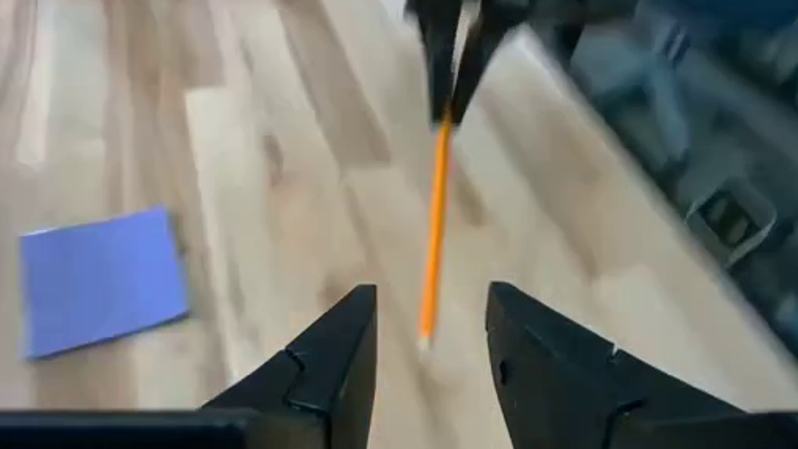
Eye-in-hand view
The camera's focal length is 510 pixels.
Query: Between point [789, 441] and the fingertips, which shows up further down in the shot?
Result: point [789, 441]
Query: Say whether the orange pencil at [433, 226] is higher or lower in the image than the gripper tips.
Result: higher
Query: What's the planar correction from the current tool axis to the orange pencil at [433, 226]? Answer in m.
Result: right: 0.014 meters, down: 0.057 meters
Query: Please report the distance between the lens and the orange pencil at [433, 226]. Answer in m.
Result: approx. 0.322 meters
